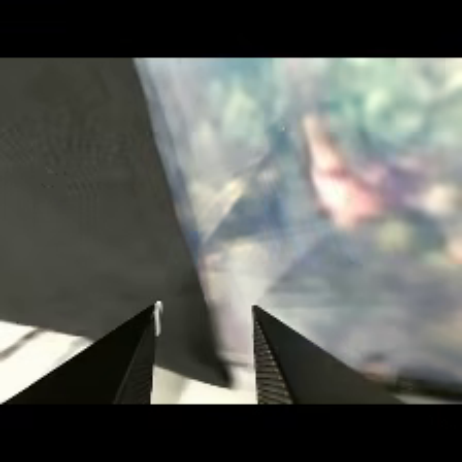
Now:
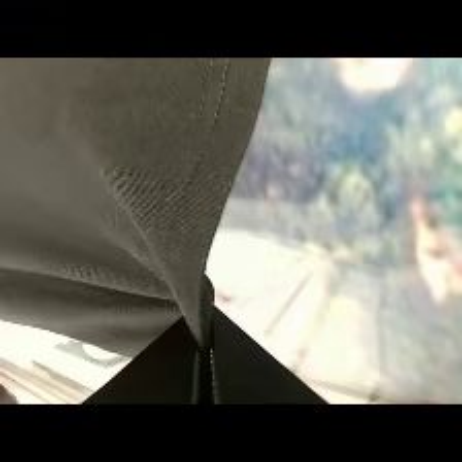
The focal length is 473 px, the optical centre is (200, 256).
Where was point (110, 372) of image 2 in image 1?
[1, 372]
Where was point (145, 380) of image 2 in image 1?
on the gripper
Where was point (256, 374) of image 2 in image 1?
on the gripper
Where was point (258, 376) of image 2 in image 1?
on the gripper
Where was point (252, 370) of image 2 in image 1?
on the gripper
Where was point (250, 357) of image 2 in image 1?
on the gripper
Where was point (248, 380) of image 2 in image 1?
on the gripper
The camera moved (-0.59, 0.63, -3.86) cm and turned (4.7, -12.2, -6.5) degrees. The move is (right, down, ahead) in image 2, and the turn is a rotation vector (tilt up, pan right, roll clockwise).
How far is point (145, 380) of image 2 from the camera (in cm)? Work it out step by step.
Match in image 1: it moves with the camera, so can't triangulate
Depth ~ 13.1 cm
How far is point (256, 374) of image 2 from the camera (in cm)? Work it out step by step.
Match in image 1: it moves with the camera, so can't triangulate
Depth ~ 13.5 cm
